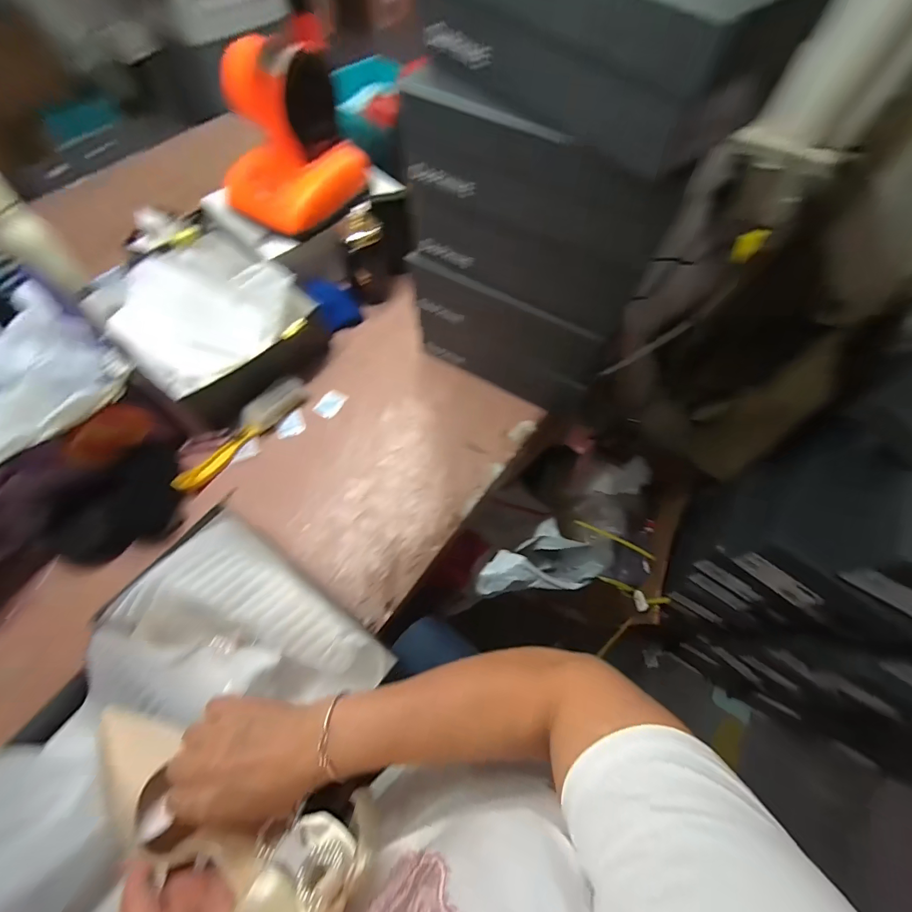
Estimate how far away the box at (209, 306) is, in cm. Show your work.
Endpoints: (140, 211), (316, 365)
Physical size ≈ 39.7 cm
Size in pixels = sqrt((316 - 140)^2 + (365 - 211)^2) = 234 px
Focal length ≈ 400 px
Depth = focal length * physical size / size in pixels = 400 * 39.7 / 234 = 67.9 cm
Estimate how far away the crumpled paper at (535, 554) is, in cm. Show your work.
Endpoints: (479, 570), (614, 559)
Physical size ≈ 25.0 cm
Size in pixels = sqrt((614 - 479)^2 + (570 - 559)^2) = 135 px
Depth = focal length * physical size / size in pixels = 400 * 25.0 / 135 = 74.1 cm
